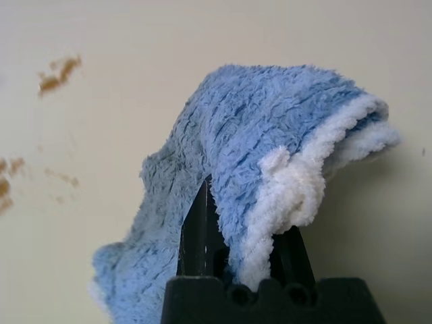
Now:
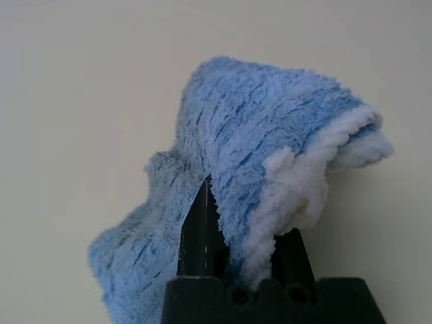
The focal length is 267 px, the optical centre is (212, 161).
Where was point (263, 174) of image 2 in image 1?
moved
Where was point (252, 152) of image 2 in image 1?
moved
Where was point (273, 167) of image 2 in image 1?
moved
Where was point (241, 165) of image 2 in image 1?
moved
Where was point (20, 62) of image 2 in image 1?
[152, 53]
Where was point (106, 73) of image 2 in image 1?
[221, 43]
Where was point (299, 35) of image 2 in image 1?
out of view
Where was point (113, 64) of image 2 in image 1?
[225, 36]
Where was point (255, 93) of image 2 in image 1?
moved
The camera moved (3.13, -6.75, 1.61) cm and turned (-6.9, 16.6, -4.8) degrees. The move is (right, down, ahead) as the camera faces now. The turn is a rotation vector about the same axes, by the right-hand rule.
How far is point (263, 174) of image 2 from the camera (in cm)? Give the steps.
Same point in image 1: it moved, so can't triangulate
Depth by eye ≈ 7.9 cm
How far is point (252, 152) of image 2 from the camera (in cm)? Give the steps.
Same point in image 1: it moved, so can't triangulate
Depth by eye ≈ 8.4 cm
